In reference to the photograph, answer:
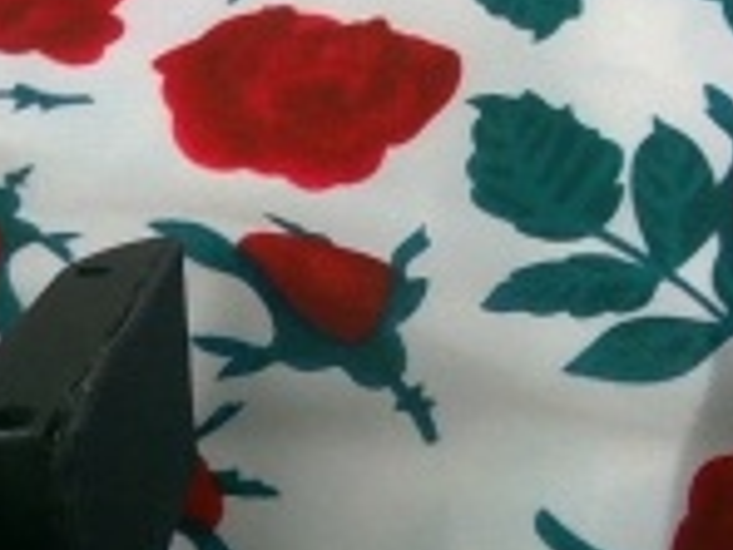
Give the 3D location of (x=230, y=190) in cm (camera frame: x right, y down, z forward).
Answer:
(-1.7, -1.0, 13.5)

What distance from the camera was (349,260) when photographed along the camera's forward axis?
0.131 m

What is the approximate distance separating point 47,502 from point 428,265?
2.73 inches

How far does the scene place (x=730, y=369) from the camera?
0.399ft

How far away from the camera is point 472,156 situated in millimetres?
138

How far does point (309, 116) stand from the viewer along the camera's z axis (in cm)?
14.0

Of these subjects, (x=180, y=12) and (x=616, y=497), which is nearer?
(x=616, y=497)

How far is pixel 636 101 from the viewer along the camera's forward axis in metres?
0.140

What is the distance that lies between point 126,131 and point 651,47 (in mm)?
70

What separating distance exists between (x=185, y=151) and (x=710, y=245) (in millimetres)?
67

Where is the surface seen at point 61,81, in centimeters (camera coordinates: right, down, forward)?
(-3.9, -2.5, 14.2)

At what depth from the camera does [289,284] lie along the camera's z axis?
5.09 inches

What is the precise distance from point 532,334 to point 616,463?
1.8 centimetres

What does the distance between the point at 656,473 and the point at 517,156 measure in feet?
0.147

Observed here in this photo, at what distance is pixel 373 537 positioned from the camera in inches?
4.81

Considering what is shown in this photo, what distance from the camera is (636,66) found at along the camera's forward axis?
142 millimetres

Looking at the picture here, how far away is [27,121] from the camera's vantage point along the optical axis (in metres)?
0.140

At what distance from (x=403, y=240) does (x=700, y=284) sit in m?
0.037

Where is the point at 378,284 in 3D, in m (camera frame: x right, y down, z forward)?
(0.002, 0.001, 0.129)
